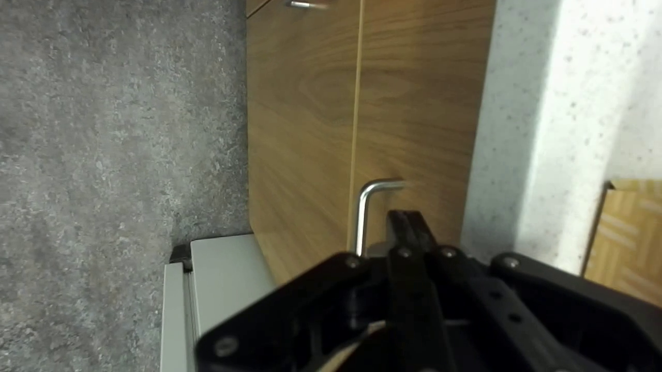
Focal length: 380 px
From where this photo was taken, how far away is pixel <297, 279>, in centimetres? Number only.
11.2

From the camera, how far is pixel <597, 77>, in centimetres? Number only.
13.1

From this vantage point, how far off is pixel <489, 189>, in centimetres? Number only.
15.2

